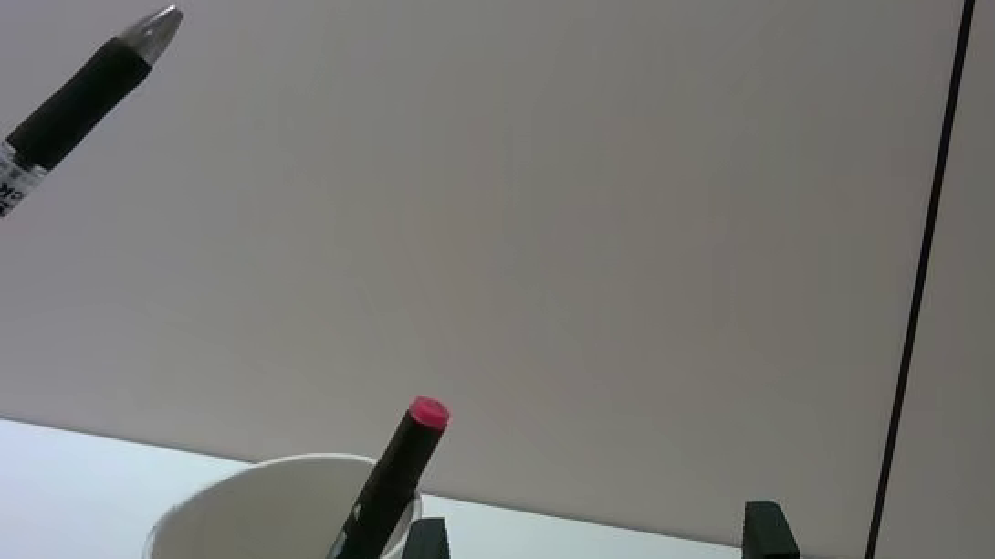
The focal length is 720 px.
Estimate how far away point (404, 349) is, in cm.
43.2
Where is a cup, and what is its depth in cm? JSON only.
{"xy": [232, 558], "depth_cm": 27.1}
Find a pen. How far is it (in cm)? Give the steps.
Position in the image: (387, 494)
Endpoints: (362, 488), (407, 513)
Size in the image = √((407 − 362)² + (513 − 488)²) = 51 px
Actual size ≈ 1.9 cm
Depth = focal length × actual size ÷ size in the image = 720 × 1.9 ÷ 51 = 26.8 cm
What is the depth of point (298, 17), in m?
0.375
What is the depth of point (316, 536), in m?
0.290
